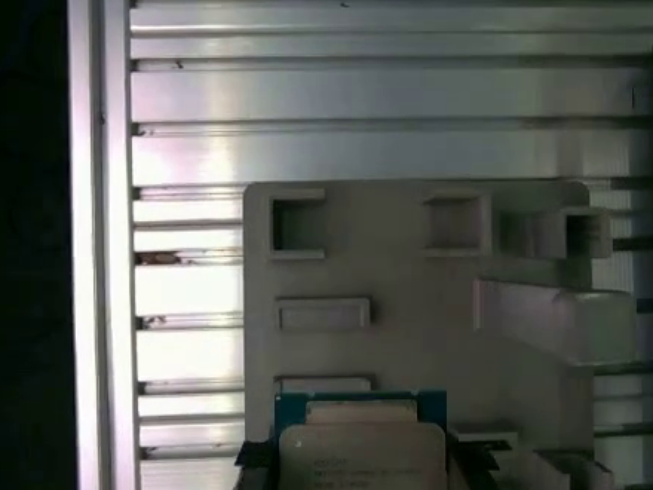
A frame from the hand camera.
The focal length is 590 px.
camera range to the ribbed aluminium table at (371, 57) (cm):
36.9
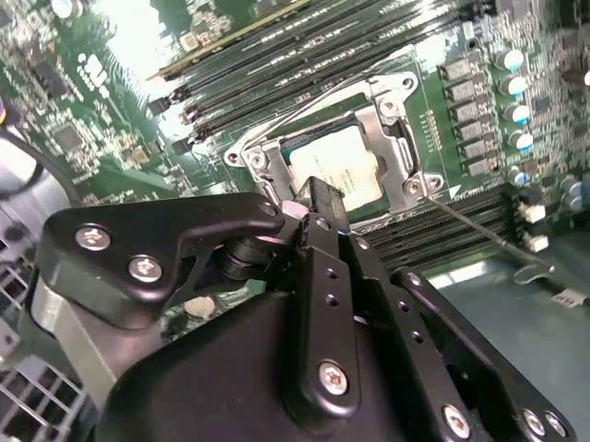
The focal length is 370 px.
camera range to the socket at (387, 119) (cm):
18.2
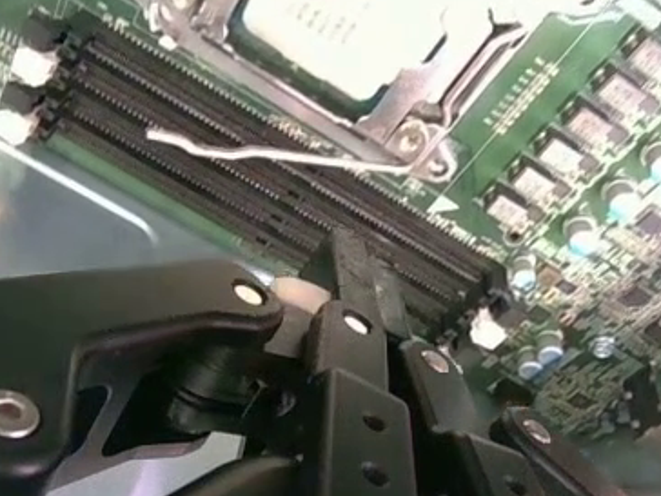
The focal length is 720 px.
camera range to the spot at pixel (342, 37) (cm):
18.2
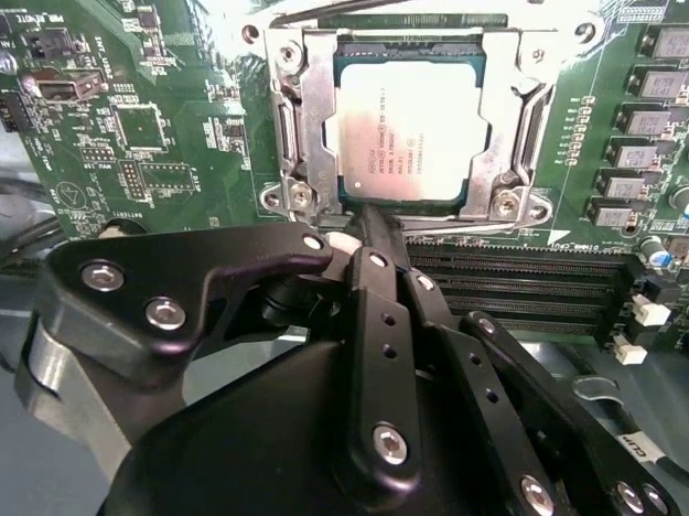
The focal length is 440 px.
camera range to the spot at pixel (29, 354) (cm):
7.1
